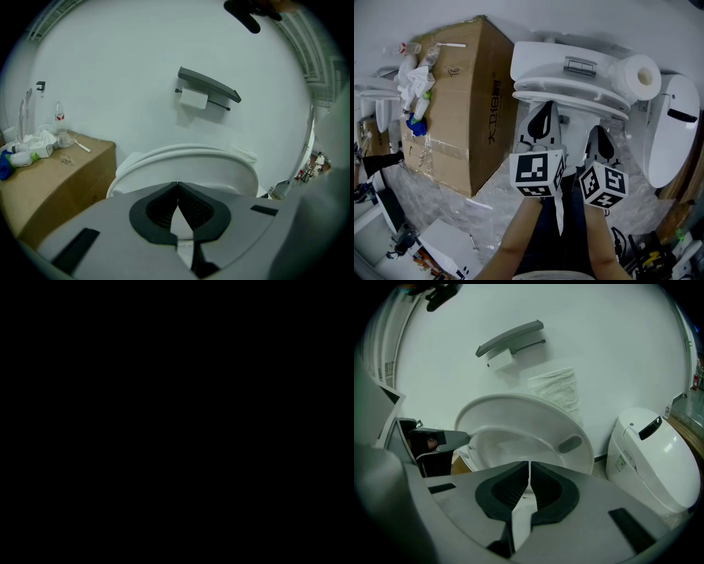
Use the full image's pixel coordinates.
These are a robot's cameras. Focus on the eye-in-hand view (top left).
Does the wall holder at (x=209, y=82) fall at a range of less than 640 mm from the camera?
yep
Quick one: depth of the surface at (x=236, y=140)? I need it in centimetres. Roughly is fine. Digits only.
43
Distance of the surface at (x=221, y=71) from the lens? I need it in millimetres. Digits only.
305
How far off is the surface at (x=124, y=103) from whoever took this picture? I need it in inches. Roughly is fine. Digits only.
13
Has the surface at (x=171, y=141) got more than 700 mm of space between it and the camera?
nope
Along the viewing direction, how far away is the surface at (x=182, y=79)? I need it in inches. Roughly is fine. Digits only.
13
